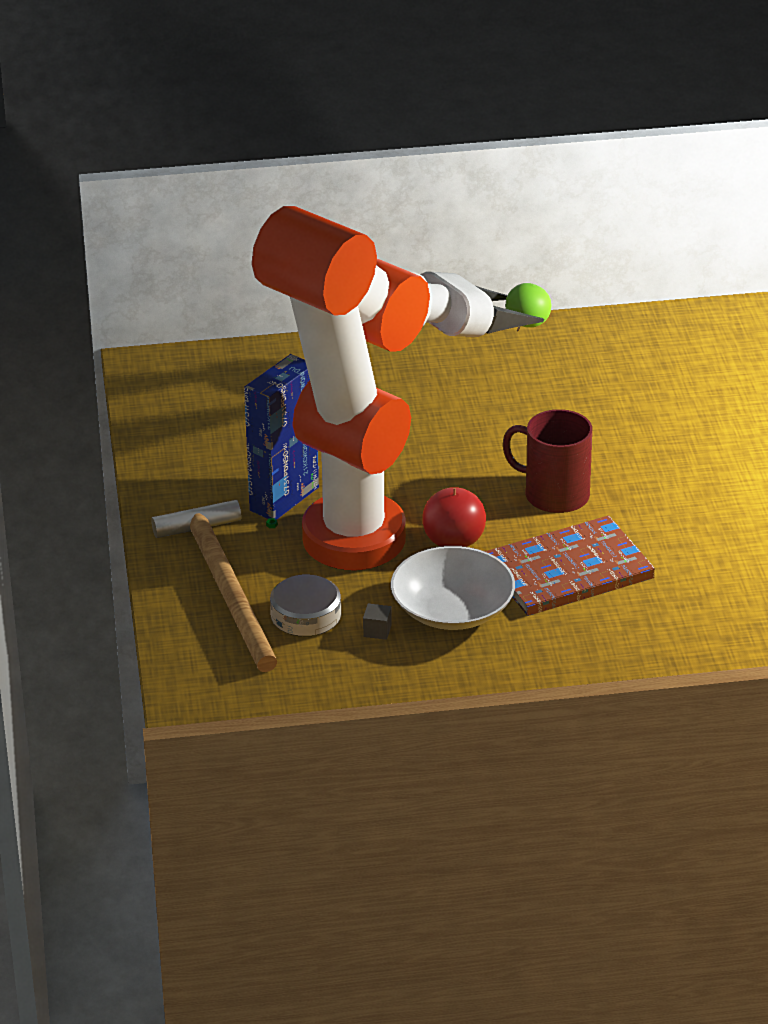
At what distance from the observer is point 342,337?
11.447 feet

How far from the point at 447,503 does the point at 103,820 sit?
1079 mm

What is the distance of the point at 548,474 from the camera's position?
12.331 feet

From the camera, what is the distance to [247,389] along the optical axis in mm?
3685

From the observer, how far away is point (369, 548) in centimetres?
368.1

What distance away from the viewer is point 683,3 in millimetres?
6644

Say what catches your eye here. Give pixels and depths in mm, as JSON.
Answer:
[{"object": "cube", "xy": [377, 621], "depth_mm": 3576}, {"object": "mug", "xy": [555, 459], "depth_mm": 3742}]

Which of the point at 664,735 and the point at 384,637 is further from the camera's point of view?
the point at 384,637

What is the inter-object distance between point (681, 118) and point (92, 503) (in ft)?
5.721

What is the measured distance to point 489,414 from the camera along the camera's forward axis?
3.968m

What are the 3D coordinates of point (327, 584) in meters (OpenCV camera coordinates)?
(-0.068, 0.088, 3.621)

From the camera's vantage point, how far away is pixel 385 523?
3.718m

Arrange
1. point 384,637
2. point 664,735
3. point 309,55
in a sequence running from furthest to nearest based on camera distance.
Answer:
point 309,55, point 384,637, point 664,735

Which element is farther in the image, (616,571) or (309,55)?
(309,55)

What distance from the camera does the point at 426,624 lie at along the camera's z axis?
11.750 ft

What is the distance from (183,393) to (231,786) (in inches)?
36.18

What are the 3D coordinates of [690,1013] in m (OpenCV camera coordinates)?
(0.363, 0.593, 3.537)

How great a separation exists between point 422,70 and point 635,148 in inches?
95.54
